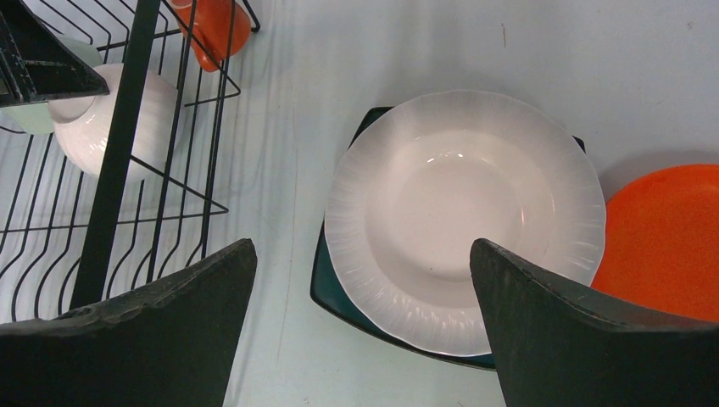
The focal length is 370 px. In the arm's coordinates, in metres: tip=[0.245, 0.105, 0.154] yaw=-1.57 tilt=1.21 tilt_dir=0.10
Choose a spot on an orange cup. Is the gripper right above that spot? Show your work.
Orange cup: at (213, 21)
Spot straight below the gripper: (405, 278)
Error right in the picture ~ -0.159 m
Error up in the picture ~ 0.232 m
Picture right, in the arm's axes = (cos(yaw), sin(yaw)) = (cos(-1.57), sin(-1.57)) = (0.001, -1.000)
Picture up, in the arm's axes = (-sin(yaw), cos(yaw)) = (1.000, 0.001)
Move = error right * picture right + error up * picture up = -0.159 * (0.001, -1.000) + 0.232 * (1.000, 0.001) = (0.232, 0.159) m
Goal = tip + move = (0.245, 0.105) + (0.232, 0.159) = (0.477, 0.264) m
Length of the move = sqrt(0.232**2 + 0.159**2) = 0.281 m
Lined up (within 0.02 m)? 0.281 >= 0.02, so no
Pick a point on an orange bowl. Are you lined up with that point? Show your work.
Orange bowl: at (657, 271)
Spot straight below the gripper: (405, 278)
Error right in the picture ~ 0.164 m
Error up in the picture ~ 0.001 m
Picture right, in the arm's axes = (cos(yaw), sin(yaw)) = (cos(-1.57), sin(-1.57)) = (0.001, -1.000)
Picture up, in the arm's axes = (-sin(yaw), cos(yaw)) = (1.000, 0.001)
Move = error right * picture right + error up * picture up = 0.164 * (0.001, -1.000) + 0.001 * (1.000, 0.001) = (0.001, -0.164) m
Goal = tip + move = (0.245, 0.105) + (0.001, -0.164) = (0.246, -0.059) m
Length of the move = sqrt(0.001**2 + (-0.164)**2) = 0.164 m
Lined up (within 0.02 m)? 0.164 >= 0.02, so no
